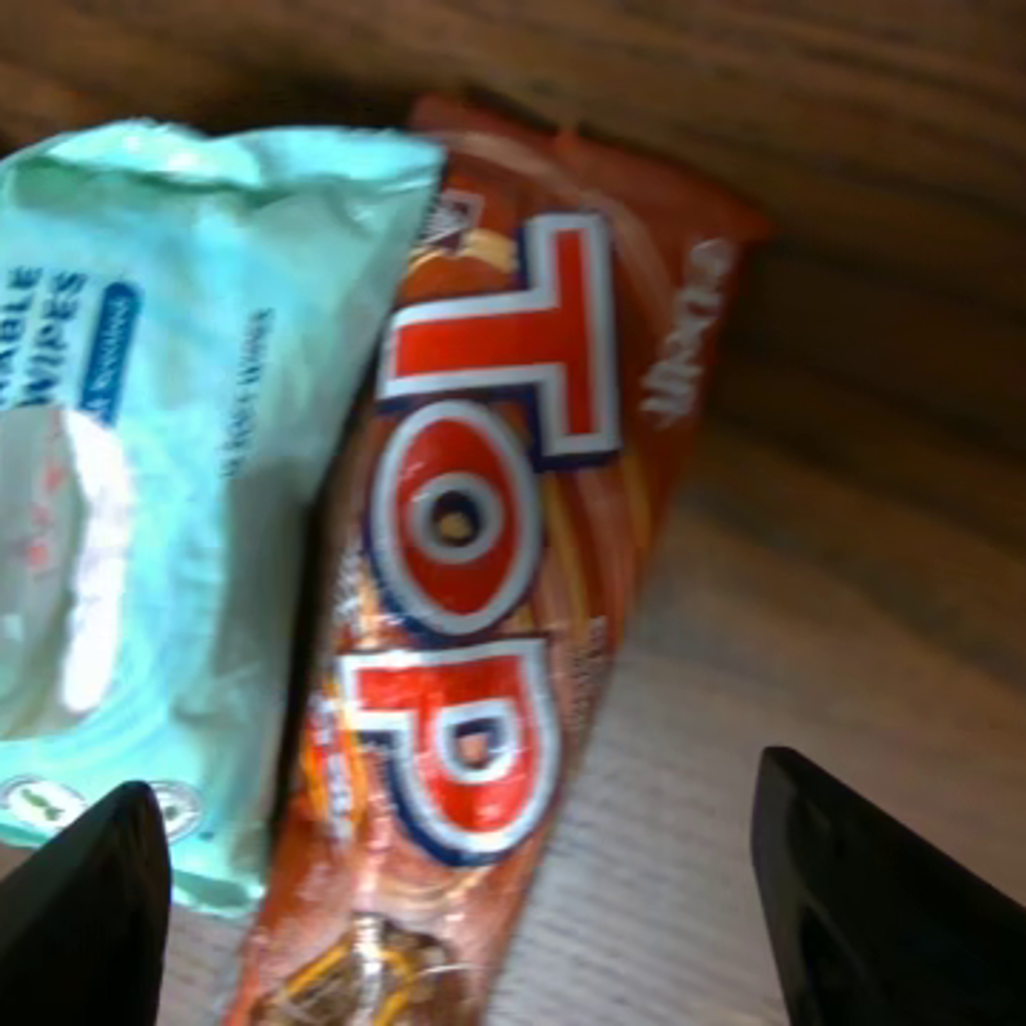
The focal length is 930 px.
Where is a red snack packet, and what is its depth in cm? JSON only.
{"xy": [514, 457], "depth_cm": 12.8}
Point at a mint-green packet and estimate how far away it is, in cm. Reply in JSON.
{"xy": [166, 266], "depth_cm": 11.7}
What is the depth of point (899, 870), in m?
0.068
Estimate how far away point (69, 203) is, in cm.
11.9
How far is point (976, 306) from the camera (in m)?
0.128
